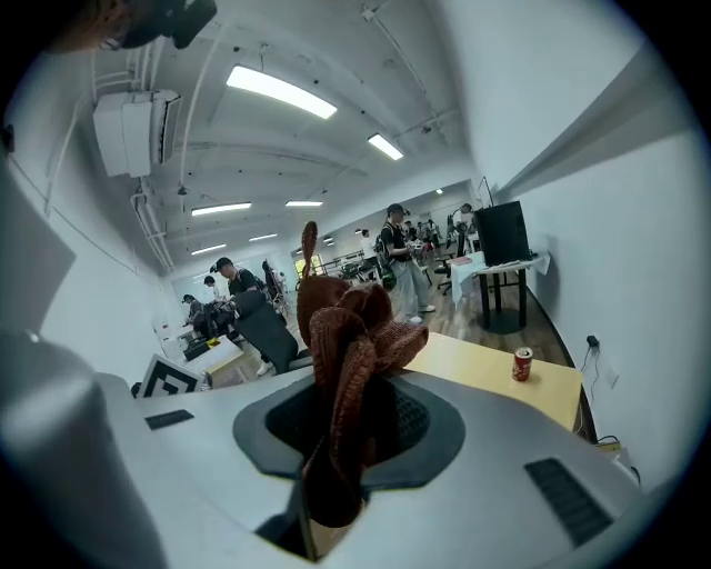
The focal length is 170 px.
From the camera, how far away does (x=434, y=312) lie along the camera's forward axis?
2328 mm

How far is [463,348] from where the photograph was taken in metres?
0.547

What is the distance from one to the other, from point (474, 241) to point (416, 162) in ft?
8.708

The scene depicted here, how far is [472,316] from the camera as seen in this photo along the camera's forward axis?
1.862 metres

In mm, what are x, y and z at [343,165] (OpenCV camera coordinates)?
(-244, -3028, 3894)

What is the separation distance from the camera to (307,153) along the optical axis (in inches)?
116.85

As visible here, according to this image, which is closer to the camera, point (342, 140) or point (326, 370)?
point (326, 370)

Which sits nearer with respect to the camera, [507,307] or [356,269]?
[507,307]

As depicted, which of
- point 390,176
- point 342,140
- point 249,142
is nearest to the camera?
point 249,142

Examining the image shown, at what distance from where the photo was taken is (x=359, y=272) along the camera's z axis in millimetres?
3076

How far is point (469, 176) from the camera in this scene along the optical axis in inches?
130.61

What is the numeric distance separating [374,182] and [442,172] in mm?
2021

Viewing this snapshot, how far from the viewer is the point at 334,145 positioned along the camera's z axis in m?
2.929

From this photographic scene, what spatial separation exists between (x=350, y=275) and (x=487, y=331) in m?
2.262

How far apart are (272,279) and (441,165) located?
211.55 inches

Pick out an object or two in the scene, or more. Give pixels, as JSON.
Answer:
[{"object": "rust-brown cloth", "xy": [353, 356]}]

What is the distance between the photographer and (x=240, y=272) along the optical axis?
1.830 metres

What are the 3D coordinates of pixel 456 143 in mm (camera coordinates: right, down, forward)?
(2582, -3431, 3122)
